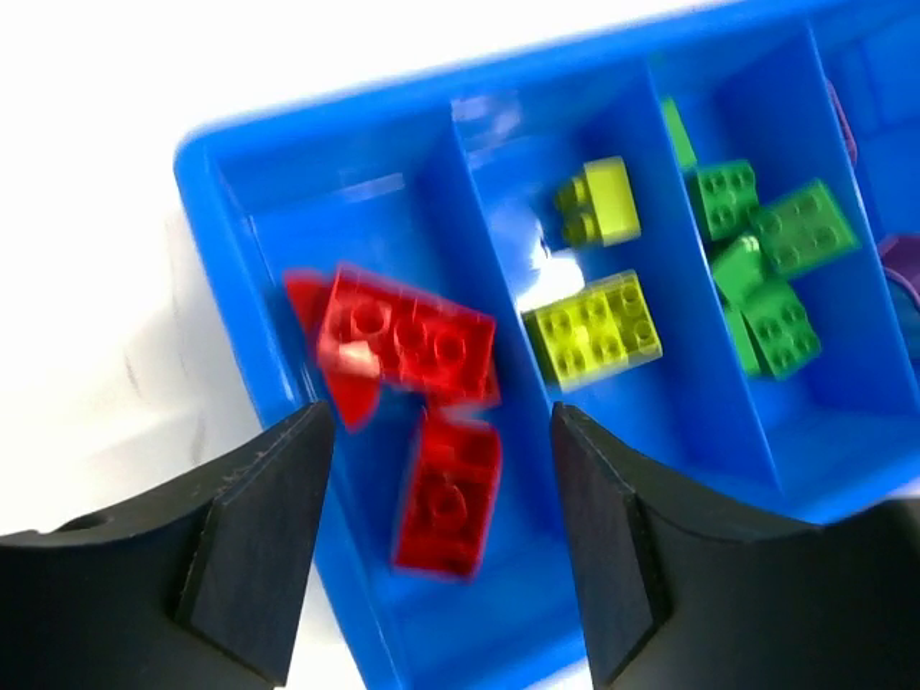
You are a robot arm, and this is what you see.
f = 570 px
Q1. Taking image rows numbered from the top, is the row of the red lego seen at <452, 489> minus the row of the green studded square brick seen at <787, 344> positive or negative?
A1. positive

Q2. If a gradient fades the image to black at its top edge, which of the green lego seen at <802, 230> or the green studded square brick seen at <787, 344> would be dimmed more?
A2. the green lego

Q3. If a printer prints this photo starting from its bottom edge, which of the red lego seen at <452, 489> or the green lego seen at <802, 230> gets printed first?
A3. the red lego

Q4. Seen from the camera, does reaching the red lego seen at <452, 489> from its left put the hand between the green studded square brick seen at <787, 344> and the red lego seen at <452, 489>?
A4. no

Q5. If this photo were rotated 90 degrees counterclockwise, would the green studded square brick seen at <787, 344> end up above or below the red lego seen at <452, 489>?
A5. above

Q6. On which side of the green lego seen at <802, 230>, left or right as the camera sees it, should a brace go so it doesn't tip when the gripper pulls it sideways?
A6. left

